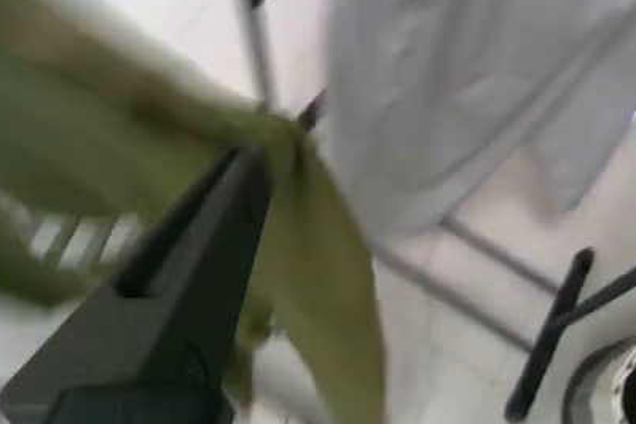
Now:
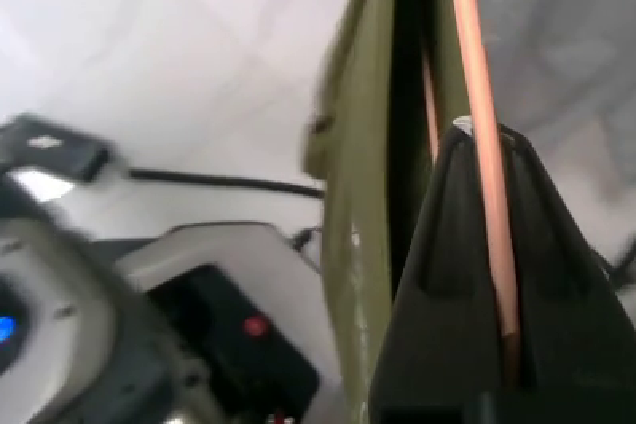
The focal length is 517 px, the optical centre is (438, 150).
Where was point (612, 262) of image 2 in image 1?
[558, 284]
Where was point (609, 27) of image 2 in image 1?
[519, 59]
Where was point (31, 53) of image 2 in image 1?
out of view
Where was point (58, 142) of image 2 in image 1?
out of view
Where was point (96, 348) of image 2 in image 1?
out of view
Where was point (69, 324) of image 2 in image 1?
out of view
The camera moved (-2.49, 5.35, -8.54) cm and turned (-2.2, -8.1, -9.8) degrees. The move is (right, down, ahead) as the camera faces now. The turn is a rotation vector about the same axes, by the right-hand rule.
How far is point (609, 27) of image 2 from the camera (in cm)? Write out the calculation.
Match in image 1: (519, 59)
Lens distortion: small
Without the rotation = (519, 59) rotated by (2.2, 8.1, 9.8) degrees = (614, 57)
Shift in y = 57 − 27 = 30 px
Pixels from centre = 57 − 150 = -93 px
Depth = (focal length × move down − pixels from centre × move ahead) / shift = (517 × 5.35 − (-93) × (-8.54)) / 30 = (2765.95 − 794.22) / 30 = 1971.73 / 30 = 65.7 cm
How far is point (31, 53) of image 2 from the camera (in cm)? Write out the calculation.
Match in image 1: out of view, so can't triangulate
Estimated depth ≈ 120.3 cm
